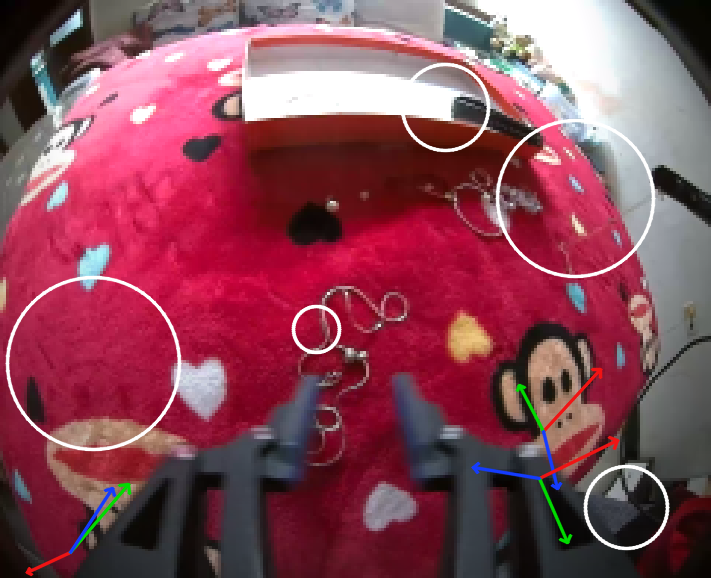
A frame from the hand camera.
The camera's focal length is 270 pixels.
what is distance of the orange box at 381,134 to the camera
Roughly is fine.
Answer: 175 millimeters
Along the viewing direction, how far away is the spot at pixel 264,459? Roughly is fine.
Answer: 68 millimeters
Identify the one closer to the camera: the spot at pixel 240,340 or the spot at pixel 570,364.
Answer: The spot at pixel 240,340
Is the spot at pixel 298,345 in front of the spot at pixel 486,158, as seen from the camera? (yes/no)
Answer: Yes
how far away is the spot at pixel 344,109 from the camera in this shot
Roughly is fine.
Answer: 188 millimeters
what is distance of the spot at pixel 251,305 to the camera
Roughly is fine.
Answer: 131 millimeters
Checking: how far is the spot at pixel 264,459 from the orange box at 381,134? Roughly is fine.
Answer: 211 millimeters
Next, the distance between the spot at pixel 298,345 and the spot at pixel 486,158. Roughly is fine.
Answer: 239 millimeters
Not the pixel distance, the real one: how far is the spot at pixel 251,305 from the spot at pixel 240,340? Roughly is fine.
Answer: 19 millimeters
